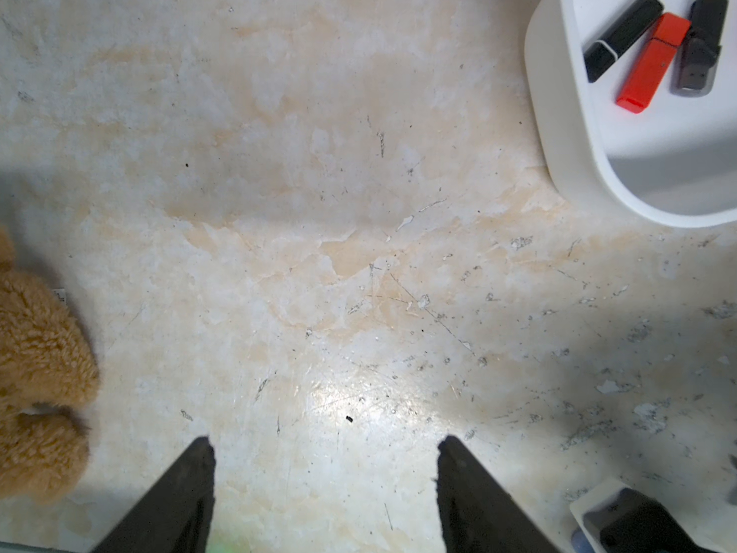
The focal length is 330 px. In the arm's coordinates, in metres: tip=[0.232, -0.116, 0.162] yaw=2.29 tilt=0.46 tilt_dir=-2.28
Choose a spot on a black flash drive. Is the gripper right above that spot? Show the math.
Black flash drive: pixel (700, 48)
Going straight down, the gripper lands at: (353, 331)
Offset right in the image ≈ 0.220 m
Offset up in the image ≈ 0.172 m
Image right, in the arm's axes = (cos(yaw), sin(yaw)) = (cos(2.29), sin(2.29)) = (-0.659, 0.752)
Image up, in the arm's axes = (-sin(yaw), cos(yaw)) = (-0.752, -0.659)
Move = offset right * image right + offset up * image up = 0.220 * (-0.659, 0.752) + 0.172 * (-0.752, -0.659) = (-0.274, 0.052) m
New position = tip + move = (0.232, -0.116) + (-0.274, 0.052) = (-0.042, -0.064) m
Length of the move = sqrt((-0.274)^2 + 0.052^2) = 0.279 m
Lined up (within 0.02 m)? 0.279 >= 0.02, so no
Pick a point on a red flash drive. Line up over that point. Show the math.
Red flash drive: pixel (640, 88)
Going straight down, the gripper lands at: (353, 331)
Offset right in the image ≈ 0.185 m
Offset up in the image ≈ 0.150 m
Image right, in the arm's axes = (cos(yaw), sin(yaw)) = (cos(2.29), sin(2.29)) = (-0.659, 0.752)
Image up, in the arm's axes = (-sin(yaw), cos(yaw)) = (-0.752, -0.659)
Move = offset right * image right + offset up * image up = 0.185 * (-0.659, 0.752) + 0.150 * (-0.752, -0.659) = (-0.235, 0.040) m
New position = tip + move = (0.232, -0.116) + (-0.235, 0.040) = (-0.003, -0.076) m
Length of the move = sqrt((-0.235)^2 + 0.040^2) = 0.238 m
Lined up to begin with (within 0.02 m)? 0.238 >= 0.02, so no
